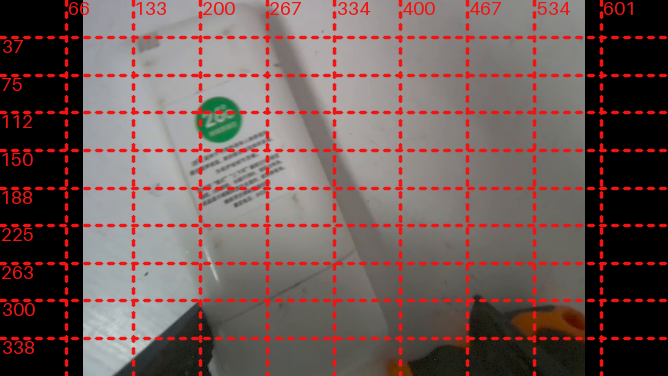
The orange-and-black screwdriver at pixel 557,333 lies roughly 7.8cm from the fingertips.
